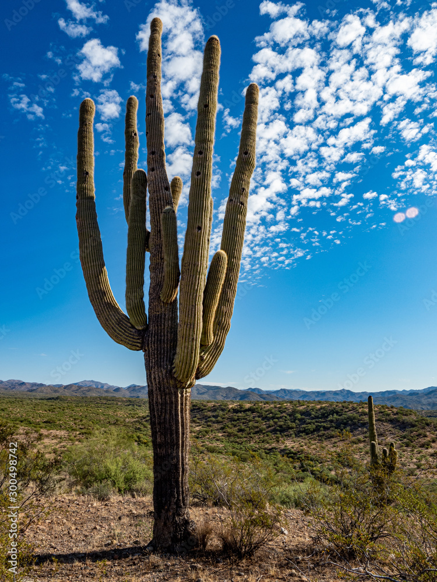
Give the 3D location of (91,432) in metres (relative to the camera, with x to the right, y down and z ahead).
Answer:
(-6.90, 7.72, 18.53)

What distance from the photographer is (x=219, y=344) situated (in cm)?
582

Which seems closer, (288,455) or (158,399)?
(158,399)

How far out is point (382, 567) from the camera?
15.0ft

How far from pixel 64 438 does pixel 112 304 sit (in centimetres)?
1504

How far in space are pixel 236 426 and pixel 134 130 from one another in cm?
2383

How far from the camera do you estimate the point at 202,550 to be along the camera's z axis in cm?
501

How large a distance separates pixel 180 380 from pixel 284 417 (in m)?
23.9

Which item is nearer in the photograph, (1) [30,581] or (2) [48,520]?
(1) [30,581]

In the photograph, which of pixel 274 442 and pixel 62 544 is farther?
pixel 274 442

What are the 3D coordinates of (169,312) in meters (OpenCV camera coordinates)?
(-0.82, 0.37, 5.69)

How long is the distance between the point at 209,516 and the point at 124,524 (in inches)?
62.2

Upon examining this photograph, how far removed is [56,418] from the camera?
24688 millimetres

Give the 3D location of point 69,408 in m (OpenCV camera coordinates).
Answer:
(-15.16, 11.97, 34.53)

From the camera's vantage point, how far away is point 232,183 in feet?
21.2

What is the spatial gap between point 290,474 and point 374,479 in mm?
9180

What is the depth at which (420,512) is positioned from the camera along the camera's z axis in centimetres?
393

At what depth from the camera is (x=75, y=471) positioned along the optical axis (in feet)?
30.7

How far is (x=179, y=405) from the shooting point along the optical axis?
5312 mm

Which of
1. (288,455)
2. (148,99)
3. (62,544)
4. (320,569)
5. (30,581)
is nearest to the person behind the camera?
(30,581)

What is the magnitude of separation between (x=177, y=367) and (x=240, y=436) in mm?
20034

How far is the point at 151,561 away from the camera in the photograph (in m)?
4.68

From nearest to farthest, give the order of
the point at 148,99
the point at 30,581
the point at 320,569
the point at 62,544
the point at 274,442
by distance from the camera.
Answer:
the point at 30,581 < the point at 320,569 < the point at 62,544 < the point at 148,99 < the point at 274,442
